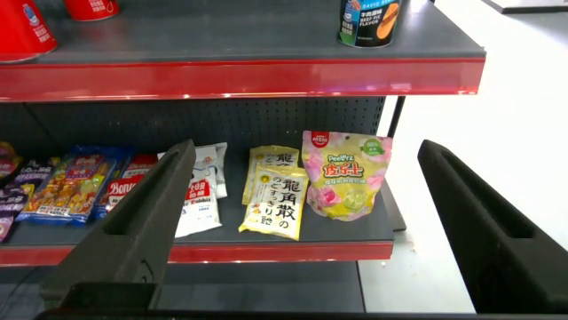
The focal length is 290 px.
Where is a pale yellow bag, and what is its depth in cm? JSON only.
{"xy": [276, 200], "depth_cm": 69.8}
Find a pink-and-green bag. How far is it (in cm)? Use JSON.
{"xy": [345, 173], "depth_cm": 62.7}
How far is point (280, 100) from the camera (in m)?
0.760
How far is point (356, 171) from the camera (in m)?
0.621
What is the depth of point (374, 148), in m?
0.592
